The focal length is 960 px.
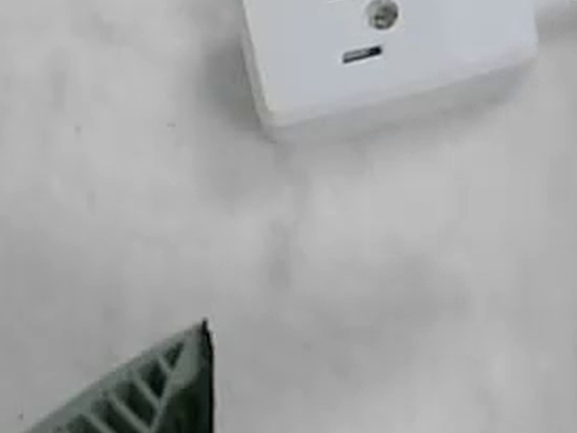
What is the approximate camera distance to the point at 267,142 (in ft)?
0.537

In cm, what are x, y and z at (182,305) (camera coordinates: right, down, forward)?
(-1.8, 1.5, 16.2)

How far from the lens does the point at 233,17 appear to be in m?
0.167

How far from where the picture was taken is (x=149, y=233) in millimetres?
164

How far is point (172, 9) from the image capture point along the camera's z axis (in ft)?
0.552

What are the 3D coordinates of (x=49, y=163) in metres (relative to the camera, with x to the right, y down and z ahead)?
(-0.042, -0.009, 0.168)

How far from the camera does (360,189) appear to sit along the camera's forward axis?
0.528 ft

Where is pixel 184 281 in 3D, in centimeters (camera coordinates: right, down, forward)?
(-1.8, 1.1, 16.3)

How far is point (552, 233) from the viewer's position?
0.157 meters

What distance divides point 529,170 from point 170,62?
64 mm

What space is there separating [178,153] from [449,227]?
47 mm

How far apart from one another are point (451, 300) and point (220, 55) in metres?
0.057

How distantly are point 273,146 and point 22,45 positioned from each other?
50mm

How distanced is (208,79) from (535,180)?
58 mm

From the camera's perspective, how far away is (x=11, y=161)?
169 mm

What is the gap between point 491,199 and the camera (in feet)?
0.519

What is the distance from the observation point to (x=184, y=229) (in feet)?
0.537

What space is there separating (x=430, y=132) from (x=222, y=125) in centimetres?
3.5
